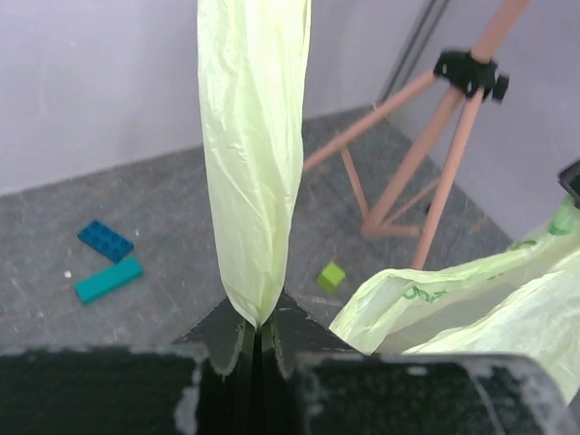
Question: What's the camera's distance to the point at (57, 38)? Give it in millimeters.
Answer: That's 431 millimeters.

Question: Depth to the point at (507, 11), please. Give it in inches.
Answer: Looks like 14 inches.

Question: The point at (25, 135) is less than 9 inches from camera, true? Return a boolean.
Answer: False

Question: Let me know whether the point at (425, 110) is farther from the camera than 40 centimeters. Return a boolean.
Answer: True

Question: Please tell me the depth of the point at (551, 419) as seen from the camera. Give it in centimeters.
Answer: I'd estimate 3 centimeters.

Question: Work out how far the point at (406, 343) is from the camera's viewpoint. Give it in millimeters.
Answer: I'd estimate 205 millimeters.

